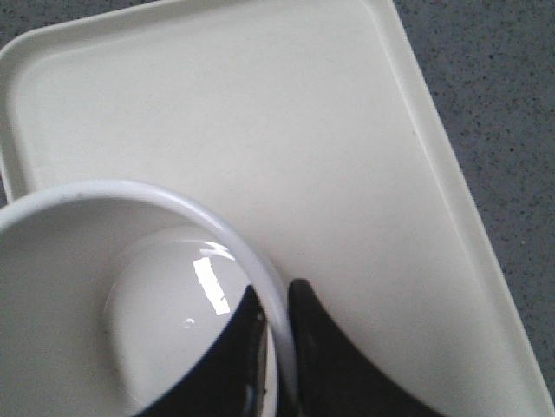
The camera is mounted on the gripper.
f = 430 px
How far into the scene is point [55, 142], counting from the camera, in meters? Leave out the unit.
0.219
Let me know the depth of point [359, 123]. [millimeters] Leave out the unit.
238
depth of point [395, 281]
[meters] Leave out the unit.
0.225
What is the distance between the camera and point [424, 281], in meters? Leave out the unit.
0.226
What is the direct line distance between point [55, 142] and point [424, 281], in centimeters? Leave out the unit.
20.4
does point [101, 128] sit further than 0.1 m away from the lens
yes
